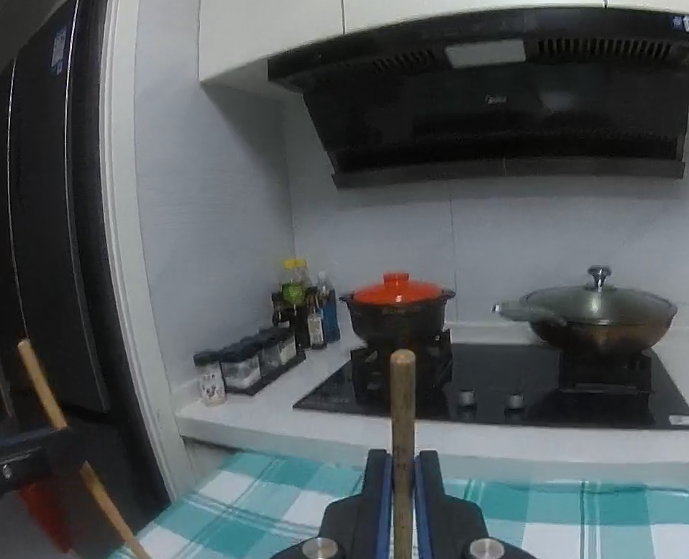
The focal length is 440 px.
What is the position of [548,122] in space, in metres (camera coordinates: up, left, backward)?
(0.358, -0.427, -0.849)

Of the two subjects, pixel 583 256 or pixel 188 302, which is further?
pixel 583 256

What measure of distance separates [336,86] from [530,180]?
523 millimetres

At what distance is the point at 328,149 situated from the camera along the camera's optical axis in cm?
108.1

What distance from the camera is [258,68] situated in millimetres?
918

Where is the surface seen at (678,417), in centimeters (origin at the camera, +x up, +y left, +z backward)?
(-21.1, -54.8, -54.9)

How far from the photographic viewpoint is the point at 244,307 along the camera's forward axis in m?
1.096

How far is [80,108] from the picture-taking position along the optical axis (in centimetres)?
74.5

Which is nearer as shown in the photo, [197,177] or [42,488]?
[197,177]

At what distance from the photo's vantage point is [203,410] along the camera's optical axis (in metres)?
0.866

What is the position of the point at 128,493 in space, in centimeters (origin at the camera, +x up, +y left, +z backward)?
(-51.1, 56.6, -92.5)

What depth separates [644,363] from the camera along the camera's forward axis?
0.675 m

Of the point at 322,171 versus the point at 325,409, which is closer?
the point at 325,409

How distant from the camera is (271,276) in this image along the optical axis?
1.214 meters

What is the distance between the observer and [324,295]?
1.227 m

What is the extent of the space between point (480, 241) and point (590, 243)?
0.287 m

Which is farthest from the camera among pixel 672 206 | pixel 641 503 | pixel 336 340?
pixel 336 340

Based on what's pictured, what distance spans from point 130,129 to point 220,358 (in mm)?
510

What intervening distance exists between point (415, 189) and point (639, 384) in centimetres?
74.1

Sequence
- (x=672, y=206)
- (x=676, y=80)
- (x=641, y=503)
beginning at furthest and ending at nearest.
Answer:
(x=672, y=206)
(x=676, y=80)
(x=641, y=503)

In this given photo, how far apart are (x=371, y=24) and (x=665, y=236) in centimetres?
84.0

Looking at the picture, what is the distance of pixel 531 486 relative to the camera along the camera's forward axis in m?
0.548

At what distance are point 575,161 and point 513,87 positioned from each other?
10.78 inches
